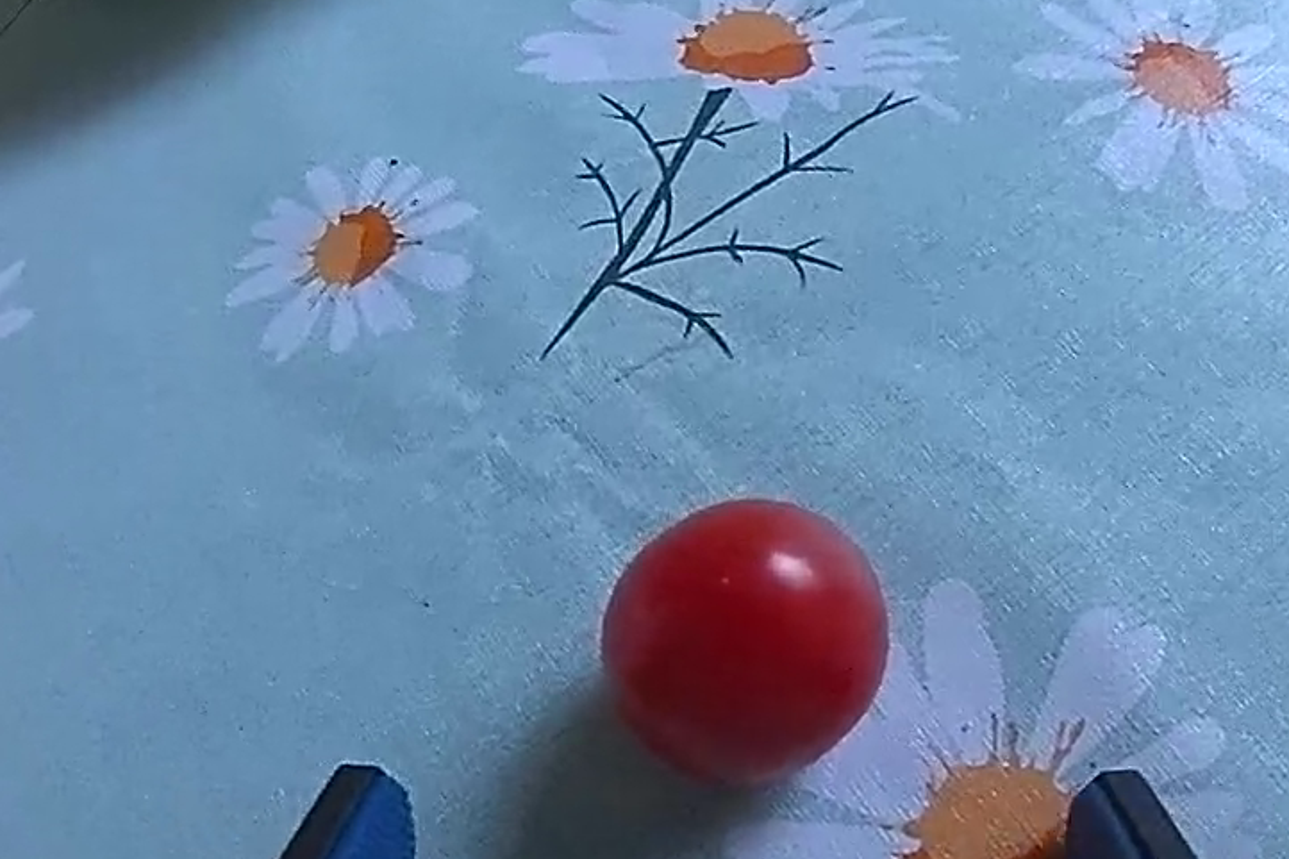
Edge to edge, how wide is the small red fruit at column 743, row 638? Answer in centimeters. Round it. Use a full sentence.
Width-wise, the small red fruit at column 743, row 638 comes in at 3 cm.
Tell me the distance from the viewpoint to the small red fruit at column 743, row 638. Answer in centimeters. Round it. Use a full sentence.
The camera is separated from the small red fruit at column 743, row 638 by 11 cm.
